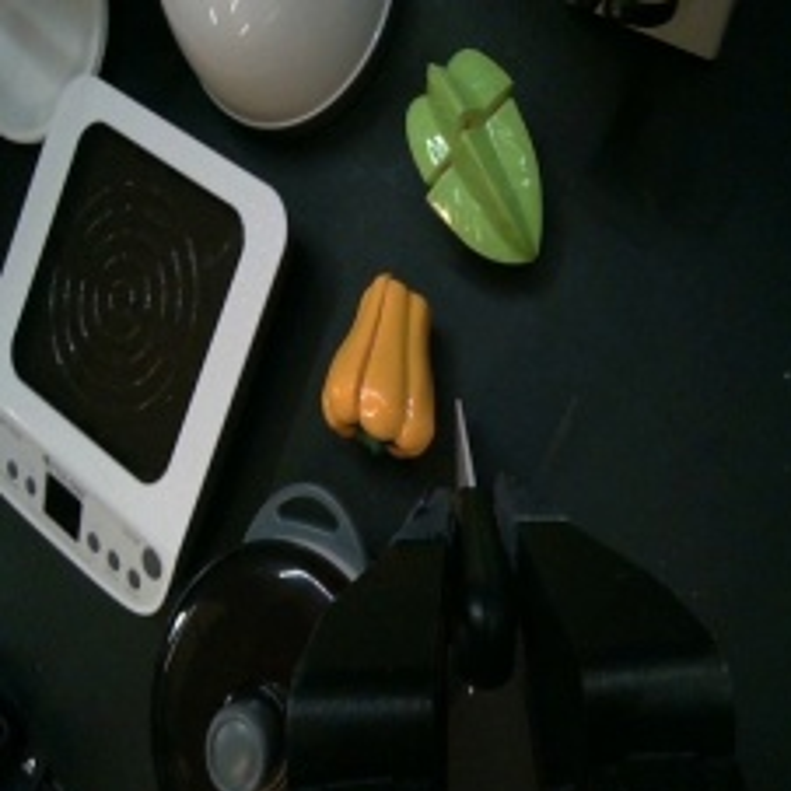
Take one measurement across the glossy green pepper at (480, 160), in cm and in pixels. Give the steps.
Actual span: about 4.5 cm
Endpoints: (426, 179), (529, 145)
Span in the image = sqrt((529 - 426)^2 + (179 - 145)^2) = 108 px
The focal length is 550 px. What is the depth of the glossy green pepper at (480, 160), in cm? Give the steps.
Distance = focal length * actual span / span in the image = 550 * 4.5 / 108 = 22.9 cm
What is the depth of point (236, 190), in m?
0.262
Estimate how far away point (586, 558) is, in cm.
9.8
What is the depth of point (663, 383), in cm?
24.0
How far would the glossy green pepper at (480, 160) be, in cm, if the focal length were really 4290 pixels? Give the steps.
Distance = focal length * actual span / span in the image = 4290 * 4.5 / 108 = 178.8 cm
